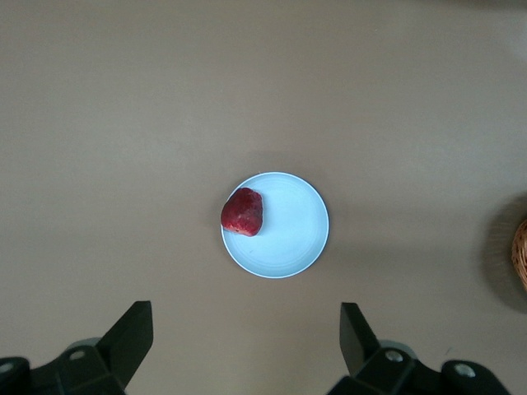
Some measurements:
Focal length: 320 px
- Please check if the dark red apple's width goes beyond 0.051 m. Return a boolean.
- True
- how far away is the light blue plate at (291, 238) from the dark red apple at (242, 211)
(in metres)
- Approximately 0.124 m.
